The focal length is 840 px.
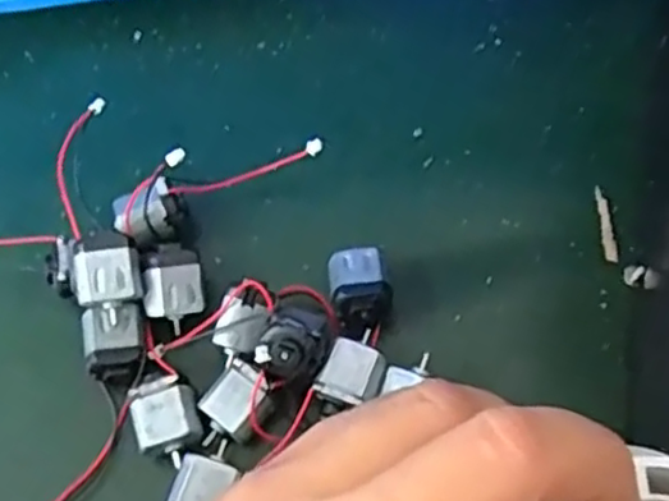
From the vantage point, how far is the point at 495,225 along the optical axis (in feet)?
0.955

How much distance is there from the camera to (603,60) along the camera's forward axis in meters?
0.314

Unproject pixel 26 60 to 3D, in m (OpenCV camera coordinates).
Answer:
(-0.120, -0.074, 0.327)

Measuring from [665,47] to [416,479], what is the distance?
228 millimetres

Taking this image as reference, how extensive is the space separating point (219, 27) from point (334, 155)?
0.071 meters

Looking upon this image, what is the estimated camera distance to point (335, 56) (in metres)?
0.320

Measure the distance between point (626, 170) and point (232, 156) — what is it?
140 millimetres

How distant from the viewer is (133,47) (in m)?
0.325

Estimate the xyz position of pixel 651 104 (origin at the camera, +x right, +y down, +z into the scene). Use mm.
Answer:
(115, -53, 302)

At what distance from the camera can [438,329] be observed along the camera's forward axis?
276 mm

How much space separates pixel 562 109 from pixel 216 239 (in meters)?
0.135

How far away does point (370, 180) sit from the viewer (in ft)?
0.987

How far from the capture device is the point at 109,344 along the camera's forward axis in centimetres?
26.3

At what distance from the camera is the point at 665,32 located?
309mm

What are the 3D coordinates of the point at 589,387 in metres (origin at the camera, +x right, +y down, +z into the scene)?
(0.081, 0.044, 0.265)

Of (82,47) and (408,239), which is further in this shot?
(82,47)

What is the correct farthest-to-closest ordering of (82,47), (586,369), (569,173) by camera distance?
(82,47)
(569,173)
(586,369)

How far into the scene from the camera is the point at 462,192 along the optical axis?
297mm

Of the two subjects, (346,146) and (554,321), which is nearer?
(554,321)

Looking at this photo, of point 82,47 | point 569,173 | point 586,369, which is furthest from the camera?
point 82,47

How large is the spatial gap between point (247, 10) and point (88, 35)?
6.2cm

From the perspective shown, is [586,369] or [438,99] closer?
[586,369]

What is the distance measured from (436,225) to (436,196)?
12 millimetres
